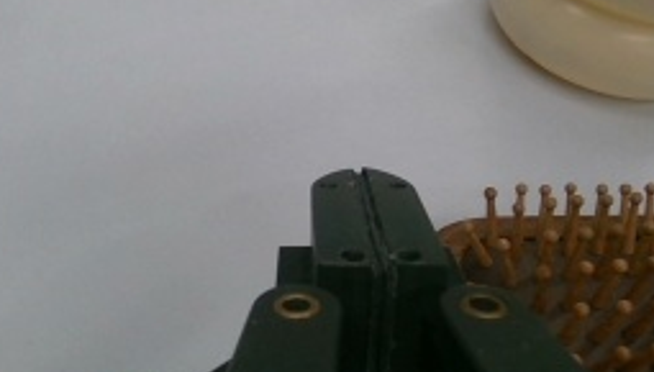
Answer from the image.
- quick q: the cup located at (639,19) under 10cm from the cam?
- no
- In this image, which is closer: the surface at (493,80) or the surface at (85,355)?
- the surface at (85,355)
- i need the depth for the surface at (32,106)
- 19cm
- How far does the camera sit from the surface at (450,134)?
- 20cm
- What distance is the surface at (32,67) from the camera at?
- 20cm
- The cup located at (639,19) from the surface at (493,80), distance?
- 5cm
